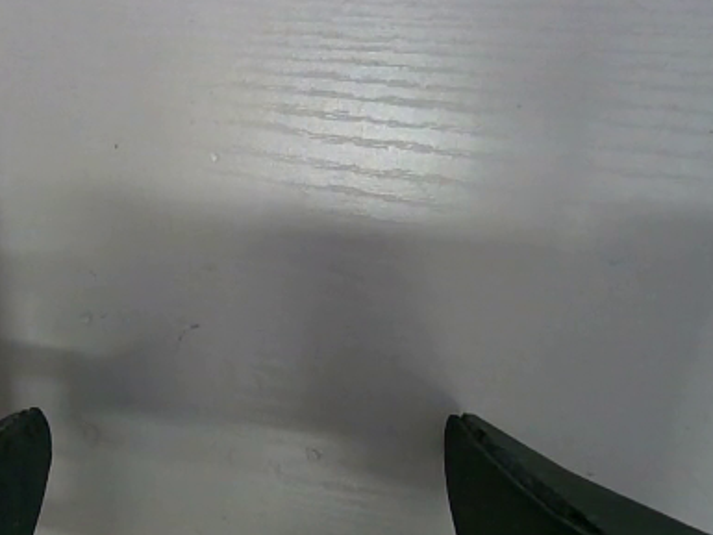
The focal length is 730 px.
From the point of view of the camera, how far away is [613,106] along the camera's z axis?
13.3 cm

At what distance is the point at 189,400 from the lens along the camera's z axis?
0.16m

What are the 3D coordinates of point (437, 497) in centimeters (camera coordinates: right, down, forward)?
(1.7, 4.9, 15.4)

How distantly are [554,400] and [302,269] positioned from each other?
0.183 feet

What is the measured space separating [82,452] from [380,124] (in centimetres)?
10.4

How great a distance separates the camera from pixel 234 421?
0.16 meters

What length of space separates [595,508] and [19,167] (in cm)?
13.2

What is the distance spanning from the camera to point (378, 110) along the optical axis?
0.14 meters

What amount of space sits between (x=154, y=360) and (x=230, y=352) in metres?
0.02

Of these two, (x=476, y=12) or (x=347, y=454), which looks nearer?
(x=476, y=12)

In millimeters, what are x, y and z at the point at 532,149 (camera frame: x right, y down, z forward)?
(31, -21, 136)

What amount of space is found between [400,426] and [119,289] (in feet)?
0.22

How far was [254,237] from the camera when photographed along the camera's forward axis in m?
0.15

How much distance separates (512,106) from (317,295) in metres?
0.05

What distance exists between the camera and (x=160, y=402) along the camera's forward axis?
161mm

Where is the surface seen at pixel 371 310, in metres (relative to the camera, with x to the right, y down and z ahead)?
(0.003, 0.009, 0.148)

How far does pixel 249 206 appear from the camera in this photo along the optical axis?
0.15 meters

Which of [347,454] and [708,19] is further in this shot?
[347,454]

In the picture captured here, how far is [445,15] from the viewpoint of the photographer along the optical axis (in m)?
0.13

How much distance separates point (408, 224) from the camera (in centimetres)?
14.3

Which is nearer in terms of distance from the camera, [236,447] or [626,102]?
[626,102]
